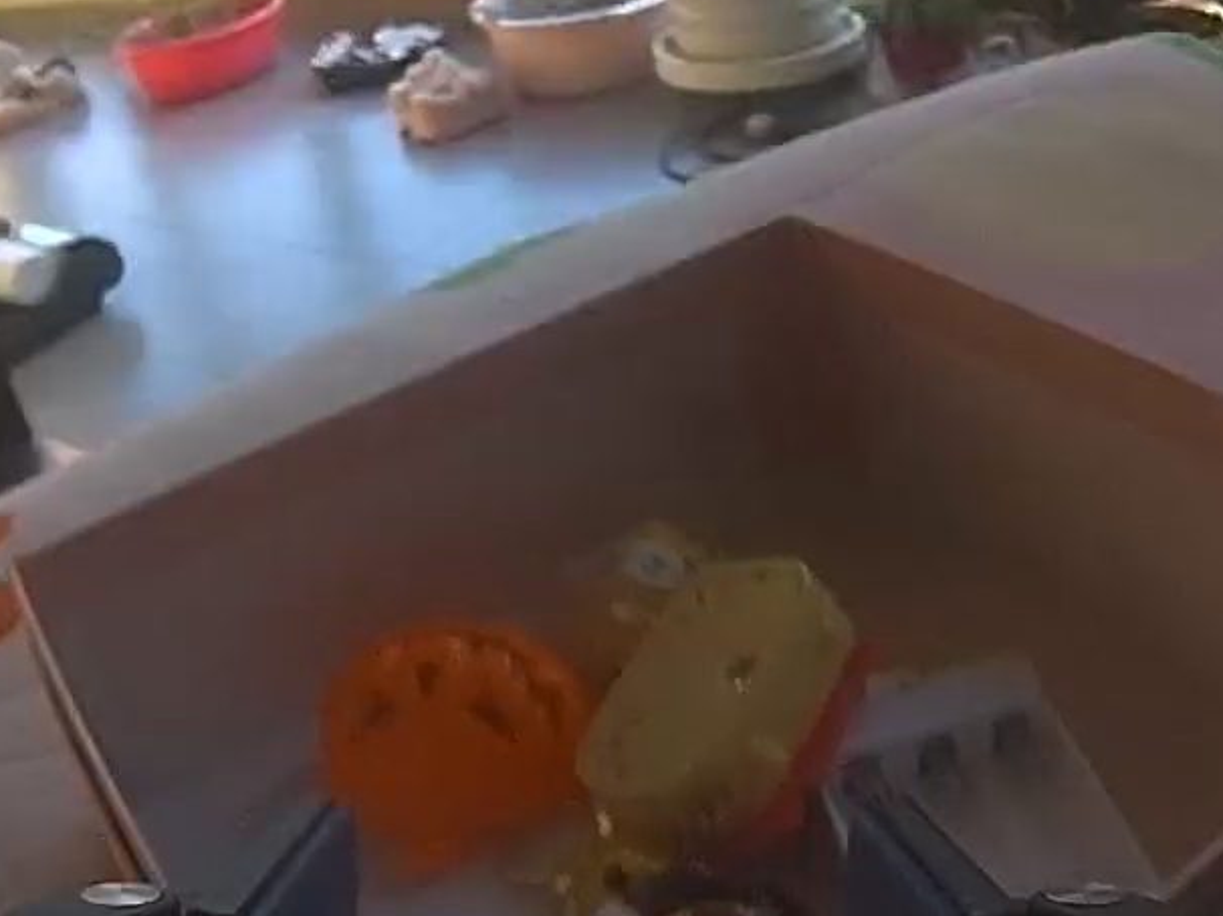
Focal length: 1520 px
Prompt: The orange ball at (447, 731) is how far from the yellow toy at (719, 705)? Give it in m.
Response: 0.052m

Prompt: Measure the width of the orange ball from the image. Give it in m.
Response: 0.054m

Prompt: Depth to the yellow toy, please. Give it in m.
Response: 0.268m

